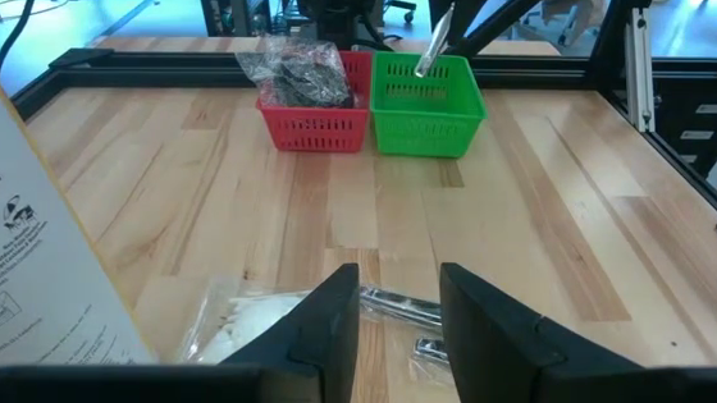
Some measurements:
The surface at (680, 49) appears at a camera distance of 107 inches.
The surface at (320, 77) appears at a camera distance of 18 inches.
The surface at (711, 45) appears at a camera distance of 109 inches.
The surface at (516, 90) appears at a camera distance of 22 inches.
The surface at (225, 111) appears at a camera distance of 20 inches.
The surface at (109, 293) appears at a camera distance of 8 inches.
